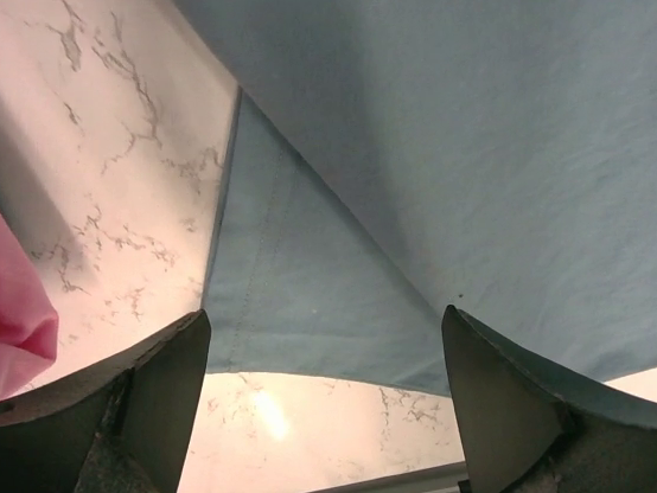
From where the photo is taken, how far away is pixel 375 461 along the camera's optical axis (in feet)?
0.91

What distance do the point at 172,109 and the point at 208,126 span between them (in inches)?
0.49

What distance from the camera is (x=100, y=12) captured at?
0.460ft

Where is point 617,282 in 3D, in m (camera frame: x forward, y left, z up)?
(0.206, -0.129, -0.016)

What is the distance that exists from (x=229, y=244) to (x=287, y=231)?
0.079 ft

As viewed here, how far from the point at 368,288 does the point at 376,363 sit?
0.05 metres

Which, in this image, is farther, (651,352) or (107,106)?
(651,352)

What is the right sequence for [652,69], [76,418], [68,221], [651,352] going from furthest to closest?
1. [651,352]
2. [68,221]
3. [652,69]
4. [76,418]

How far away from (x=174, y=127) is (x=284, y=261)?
0.217ft

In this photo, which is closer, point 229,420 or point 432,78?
point 432,78

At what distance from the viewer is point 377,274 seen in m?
0.20

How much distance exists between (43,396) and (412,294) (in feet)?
0.50

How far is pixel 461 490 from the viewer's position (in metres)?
0.30

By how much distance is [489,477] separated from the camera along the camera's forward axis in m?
0.10

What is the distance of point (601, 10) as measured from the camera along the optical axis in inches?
5.61

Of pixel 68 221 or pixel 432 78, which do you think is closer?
pixel 432 78

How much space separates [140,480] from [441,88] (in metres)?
0.14

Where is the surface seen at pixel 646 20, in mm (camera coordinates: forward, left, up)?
(144, -98, 70)

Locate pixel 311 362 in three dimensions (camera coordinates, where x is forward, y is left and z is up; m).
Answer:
(0.226, 0.008, -0.057)

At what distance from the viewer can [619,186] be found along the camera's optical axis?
0.18 m

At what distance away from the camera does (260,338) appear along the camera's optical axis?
0.708ft

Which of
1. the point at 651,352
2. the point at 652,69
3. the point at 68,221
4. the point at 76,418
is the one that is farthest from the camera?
the point at 651,352

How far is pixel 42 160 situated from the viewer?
165 millimetres
